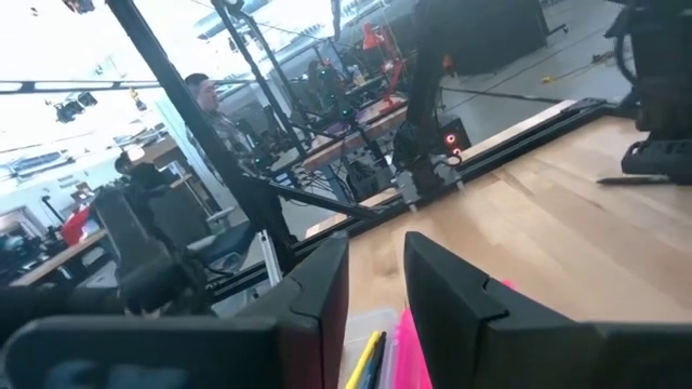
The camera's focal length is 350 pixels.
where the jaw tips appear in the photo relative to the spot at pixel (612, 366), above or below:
above
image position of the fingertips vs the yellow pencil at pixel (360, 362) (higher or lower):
higher
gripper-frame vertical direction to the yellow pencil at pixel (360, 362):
down
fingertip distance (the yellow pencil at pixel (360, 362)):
354 millimetres
